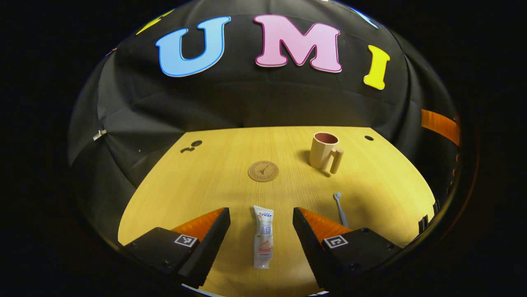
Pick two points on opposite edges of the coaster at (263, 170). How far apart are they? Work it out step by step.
Real size ≈ 8.8 cm
Edges: (248, 173), (278, 169)
Apparent size = √((278 − 248)² + (173 − 169)²) = 30 px
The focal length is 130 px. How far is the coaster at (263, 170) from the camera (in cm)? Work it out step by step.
Depth = focal length × real size / apparent size = 130 × 8.8 / 30 = 38.1 cm
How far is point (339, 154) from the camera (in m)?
0.297
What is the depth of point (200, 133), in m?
0.598
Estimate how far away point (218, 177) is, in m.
0.360
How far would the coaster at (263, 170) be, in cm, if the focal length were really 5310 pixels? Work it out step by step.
Depth = focal length × real size / apparent size = 5310 × 8.8 / 30 = 1557.6 cm
